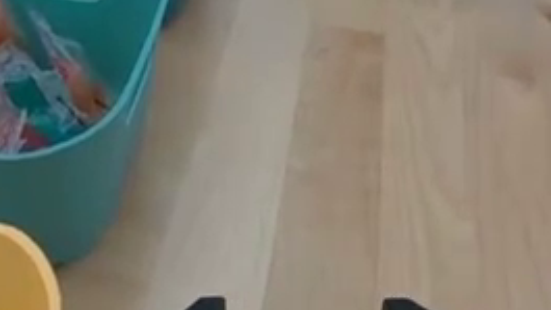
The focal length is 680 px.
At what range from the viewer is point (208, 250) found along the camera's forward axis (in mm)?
290

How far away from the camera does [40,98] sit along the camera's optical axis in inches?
11.28

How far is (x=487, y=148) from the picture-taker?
1.195 feet

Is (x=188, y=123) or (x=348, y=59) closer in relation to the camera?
(x=188, y=123)

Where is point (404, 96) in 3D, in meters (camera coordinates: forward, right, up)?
(0.388, 0.073, 0.032)

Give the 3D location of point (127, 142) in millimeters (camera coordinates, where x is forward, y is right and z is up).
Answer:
(266, -58, 4)

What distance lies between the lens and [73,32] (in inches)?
12.80

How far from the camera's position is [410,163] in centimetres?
34.8

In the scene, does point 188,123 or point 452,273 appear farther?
point 188,123

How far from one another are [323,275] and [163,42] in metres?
0.181

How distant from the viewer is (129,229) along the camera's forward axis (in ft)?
0.957

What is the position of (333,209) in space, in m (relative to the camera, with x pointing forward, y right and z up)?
(0.317, 0.027, -0.026)

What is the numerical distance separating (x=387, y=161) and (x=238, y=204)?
0.084m

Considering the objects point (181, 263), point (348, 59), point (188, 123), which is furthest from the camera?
point (348, 59)

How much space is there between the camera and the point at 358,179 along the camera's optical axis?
1.095 feet

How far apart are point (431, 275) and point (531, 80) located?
178 millimetres

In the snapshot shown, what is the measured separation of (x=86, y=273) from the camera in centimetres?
27.2

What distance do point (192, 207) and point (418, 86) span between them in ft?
0.534

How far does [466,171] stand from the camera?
348 millimetres

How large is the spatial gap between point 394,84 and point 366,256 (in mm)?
132

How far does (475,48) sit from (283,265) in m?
0.220

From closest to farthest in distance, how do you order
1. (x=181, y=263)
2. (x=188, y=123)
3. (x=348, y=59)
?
(x=181, y=263), (x=188, y=123), (x=348, y=59)
